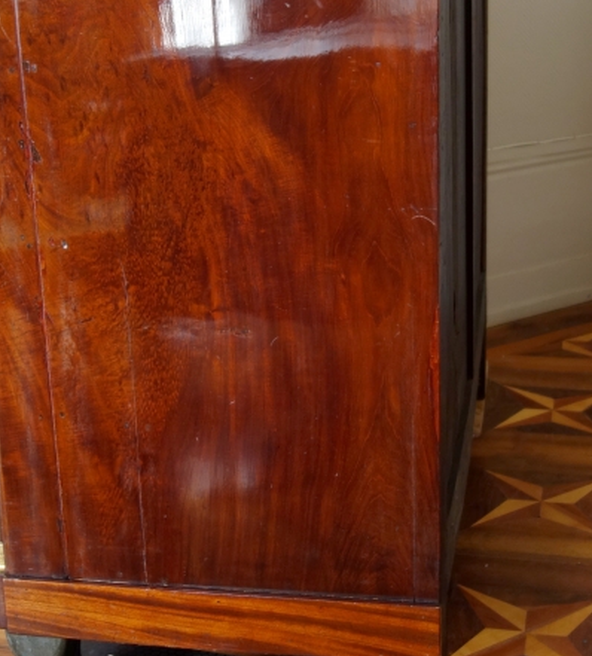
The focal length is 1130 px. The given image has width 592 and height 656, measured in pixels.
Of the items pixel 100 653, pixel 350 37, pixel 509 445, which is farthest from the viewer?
pixel 509 445

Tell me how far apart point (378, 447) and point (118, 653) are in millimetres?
542

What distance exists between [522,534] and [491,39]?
1.37 metres

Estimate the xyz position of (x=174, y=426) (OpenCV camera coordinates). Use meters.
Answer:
(-0.14, 0.11, 1.28)

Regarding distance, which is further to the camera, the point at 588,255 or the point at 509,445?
the point at 588,255

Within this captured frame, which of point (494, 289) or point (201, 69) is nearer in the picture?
point (201, 69)

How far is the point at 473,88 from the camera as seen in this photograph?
6.17 feet

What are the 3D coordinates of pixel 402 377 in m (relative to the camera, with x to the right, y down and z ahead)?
(0.11, 0.05, 1.22)

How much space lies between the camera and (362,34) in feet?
3.66

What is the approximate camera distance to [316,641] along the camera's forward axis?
4.34 ft

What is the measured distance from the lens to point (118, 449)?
129 centimetres

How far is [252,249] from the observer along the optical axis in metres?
1.21

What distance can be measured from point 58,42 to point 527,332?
6.76 feet

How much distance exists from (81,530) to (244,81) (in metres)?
0.56

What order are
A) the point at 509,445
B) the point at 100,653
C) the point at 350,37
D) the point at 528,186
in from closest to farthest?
1. the point at 350,37
2. the point at 100,653
3. the point at 509,445
4. the point at 528,186

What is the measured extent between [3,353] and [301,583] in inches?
16.9

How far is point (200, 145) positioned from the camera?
118cm

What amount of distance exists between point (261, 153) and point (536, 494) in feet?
4.01

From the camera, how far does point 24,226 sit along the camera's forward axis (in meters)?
1.22

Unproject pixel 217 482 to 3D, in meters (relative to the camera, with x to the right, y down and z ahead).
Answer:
(-0.09, 0.18, 1.29)

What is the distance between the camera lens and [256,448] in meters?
1.27

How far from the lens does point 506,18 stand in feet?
9.40

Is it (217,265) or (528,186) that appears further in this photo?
(528,186)
